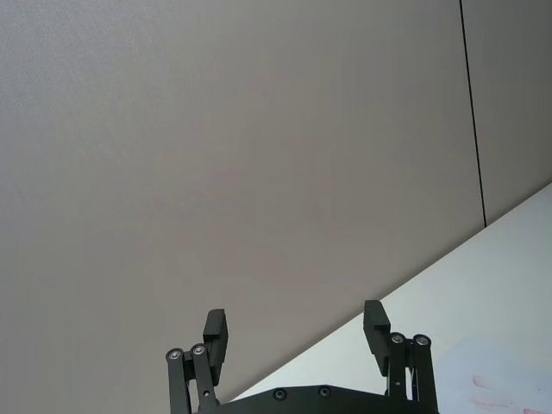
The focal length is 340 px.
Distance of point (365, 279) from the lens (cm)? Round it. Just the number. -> 45
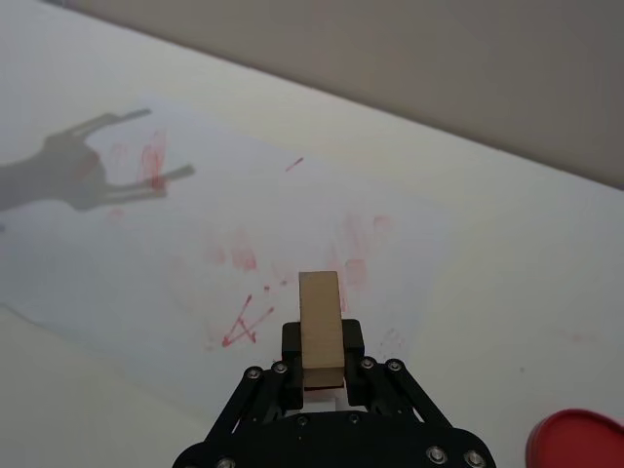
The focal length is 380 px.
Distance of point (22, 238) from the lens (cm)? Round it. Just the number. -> 24
